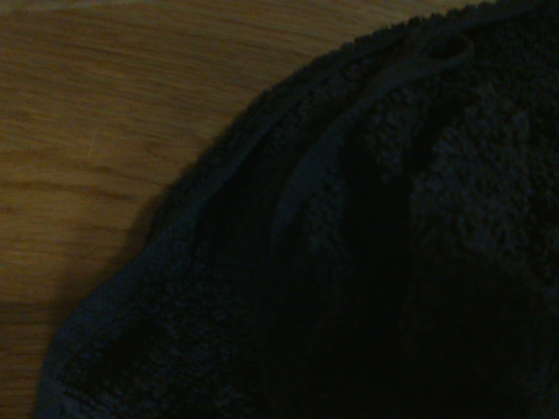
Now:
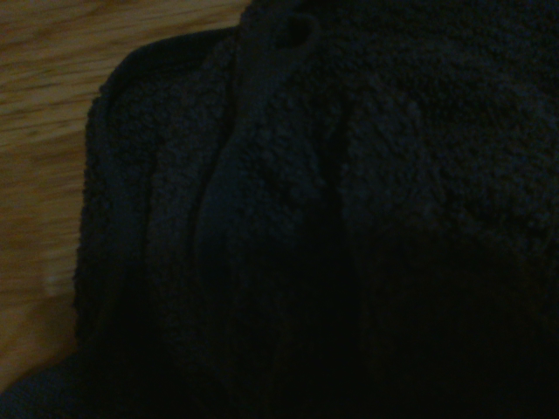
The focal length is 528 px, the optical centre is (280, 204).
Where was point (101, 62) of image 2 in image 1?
out of view
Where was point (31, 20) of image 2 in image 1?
out of view
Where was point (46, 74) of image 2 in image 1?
out of view
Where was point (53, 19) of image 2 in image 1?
out of view
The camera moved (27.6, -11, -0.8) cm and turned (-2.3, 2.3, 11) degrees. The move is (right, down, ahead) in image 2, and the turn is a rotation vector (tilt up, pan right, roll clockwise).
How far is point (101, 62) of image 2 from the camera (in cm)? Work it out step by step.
Same point in image 1: out of view, so can't triangulate
Depth ≈ 17.6 cm
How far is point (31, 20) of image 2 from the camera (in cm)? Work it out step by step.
Same point in image 1: out of view, so can't triangulate
Depth ≈ 17.9 cm
